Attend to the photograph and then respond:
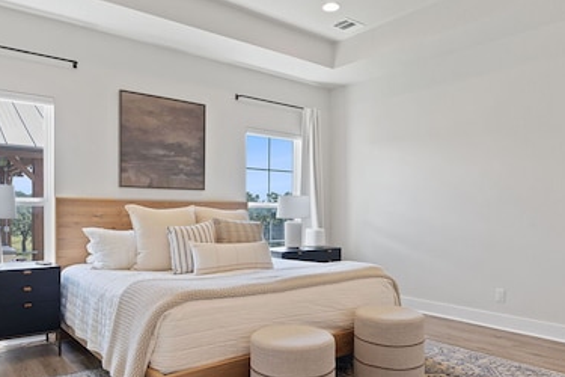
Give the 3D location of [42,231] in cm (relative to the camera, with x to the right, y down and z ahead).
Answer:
(-208, 38, 379)

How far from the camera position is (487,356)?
336cm

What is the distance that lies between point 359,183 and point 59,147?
3.44 m

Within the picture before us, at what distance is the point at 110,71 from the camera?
13.6ft

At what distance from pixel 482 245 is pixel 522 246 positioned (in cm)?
37

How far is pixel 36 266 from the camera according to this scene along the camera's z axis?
3.26 m

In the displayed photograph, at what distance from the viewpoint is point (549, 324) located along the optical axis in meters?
3.94

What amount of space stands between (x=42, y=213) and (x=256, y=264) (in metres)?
1.98

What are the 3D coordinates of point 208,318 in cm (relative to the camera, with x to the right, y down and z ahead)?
(-38, 67, 223)

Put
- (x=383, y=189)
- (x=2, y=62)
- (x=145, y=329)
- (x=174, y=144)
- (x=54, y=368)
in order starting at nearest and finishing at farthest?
1. (x=145, y=329)
2. (x=54, y=368)
3. (x=2, y=62)
4. (x=174, y=144)
5. (x=383, y=189)

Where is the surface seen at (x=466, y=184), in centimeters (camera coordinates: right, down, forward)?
(188, -3, 461)

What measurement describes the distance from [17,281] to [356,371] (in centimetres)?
245

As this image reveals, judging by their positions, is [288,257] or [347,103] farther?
[347,103]

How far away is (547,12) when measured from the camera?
12.3 ft

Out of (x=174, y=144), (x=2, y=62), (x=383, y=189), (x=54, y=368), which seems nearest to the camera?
(x=54, y=368)

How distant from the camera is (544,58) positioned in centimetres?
412

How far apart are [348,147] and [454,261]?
1984 millimetres

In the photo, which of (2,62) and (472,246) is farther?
(472,246)

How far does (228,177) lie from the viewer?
4.95m

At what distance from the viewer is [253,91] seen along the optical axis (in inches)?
206

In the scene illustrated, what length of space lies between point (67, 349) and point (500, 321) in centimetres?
393

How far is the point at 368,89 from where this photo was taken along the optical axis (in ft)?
18.4

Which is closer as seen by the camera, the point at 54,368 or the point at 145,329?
the point at 145,329
